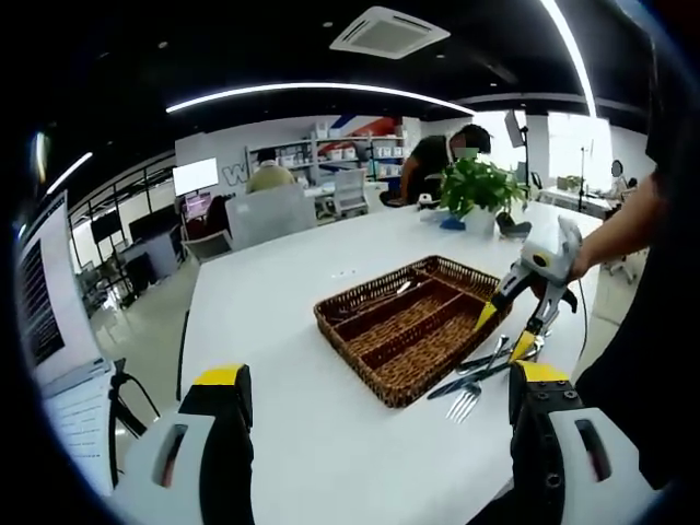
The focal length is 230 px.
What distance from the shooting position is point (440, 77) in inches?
132.62

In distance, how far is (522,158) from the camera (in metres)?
3.894

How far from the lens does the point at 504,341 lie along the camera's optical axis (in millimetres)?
354

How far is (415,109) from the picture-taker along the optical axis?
16.757ft

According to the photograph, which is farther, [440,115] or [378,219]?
[440,115]

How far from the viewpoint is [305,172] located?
195.15 inches

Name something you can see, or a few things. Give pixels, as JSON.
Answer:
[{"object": "brown wicker cutlery basket", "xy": [413, 323]}]

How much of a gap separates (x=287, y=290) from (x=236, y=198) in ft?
2.496

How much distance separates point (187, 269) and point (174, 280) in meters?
0.361

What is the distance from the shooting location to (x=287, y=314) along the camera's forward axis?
490 millimetres

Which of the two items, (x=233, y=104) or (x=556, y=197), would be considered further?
(x=233, y=104)

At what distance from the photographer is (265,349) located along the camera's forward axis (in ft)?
1.246

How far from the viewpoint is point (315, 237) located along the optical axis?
1.006 m

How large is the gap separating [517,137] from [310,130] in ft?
15.192

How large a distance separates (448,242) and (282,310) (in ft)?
2.017

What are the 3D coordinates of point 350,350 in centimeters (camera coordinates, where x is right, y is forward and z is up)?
(-3.0, 32.5, -11.9)

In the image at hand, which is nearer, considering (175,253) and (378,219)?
(378,219)

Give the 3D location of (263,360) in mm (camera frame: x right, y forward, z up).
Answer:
(-191, 354, -161)
